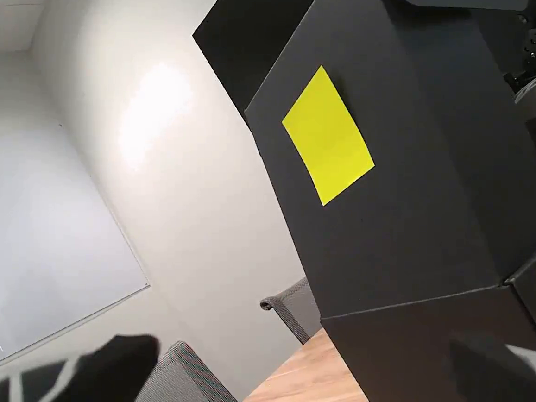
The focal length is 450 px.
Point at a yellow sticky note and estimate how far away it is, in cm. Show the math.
Pixel: (322, 130)
Edge pixels: (303, 91), (350, 186)
Apparent size = sqrt((350 - 303)^2 + (186 - 91)^2) = 106 px
Actual size ≈ 7.9 cm
Depth = focal length * actual size / apparent size = 450 * 7.9 / 106 = 33.5 cm
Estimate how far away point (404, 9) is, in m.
0.252
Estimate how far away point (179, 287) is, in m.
2.570
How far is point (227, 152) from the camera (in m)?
2.016
